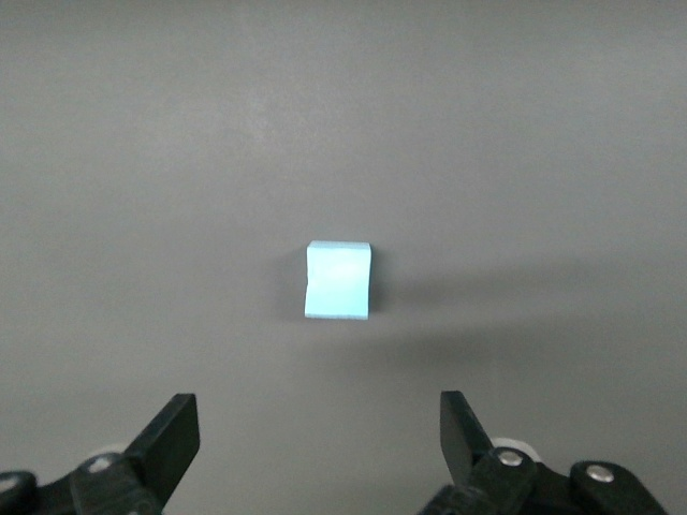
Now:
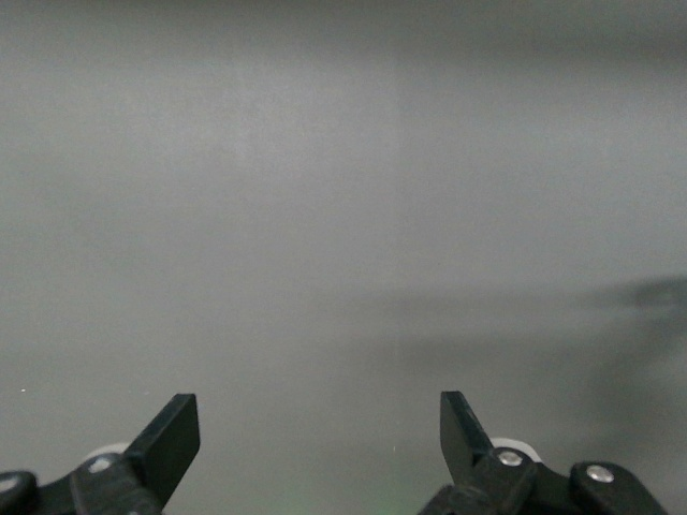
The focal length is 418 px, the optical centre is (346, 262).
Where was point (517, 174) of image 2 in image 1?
[650, 114]
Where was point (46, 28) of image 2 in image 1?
out of view
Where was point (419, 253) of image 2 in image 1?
[517, 244]
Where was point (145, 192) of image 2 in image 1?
[127, 201]
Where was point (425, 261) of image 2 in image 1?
[527, 253]
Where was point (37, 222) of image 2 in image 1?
out of view
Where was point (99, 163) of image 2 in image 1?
[60, 168]
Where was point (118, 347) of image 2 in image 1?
[115, 416]
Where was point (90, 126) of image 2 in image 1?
[41, 116]
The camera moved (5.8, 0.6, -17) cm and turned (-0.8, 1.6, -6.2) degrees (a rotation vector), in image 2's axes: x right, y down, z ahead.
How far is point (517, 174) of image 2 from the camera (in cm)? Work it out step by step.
Match in image 1: (650, 114)
Lens distortion: small
Corrected for the turn = (650, 114) rotated by (0.8, -1.6, 6.2) degrees = (648, 143)
Parallax in x = 648 - 517 = 131 px
Pixels from centre = 648 - 346 = 302 px
Depth = (focal length * move right - pixels from centre * move ahead) / parallax = (418 * 5.8 - 302 * (-17)) / 131 = (2424.4 - (-5134)) / 131 = 7558.4 / 131 = 57.7 cm
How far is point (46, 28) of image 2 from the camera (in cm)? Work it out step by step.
Match in image 1: out of view, so can't triangulate
Estimated depth ~ 54.1 cm
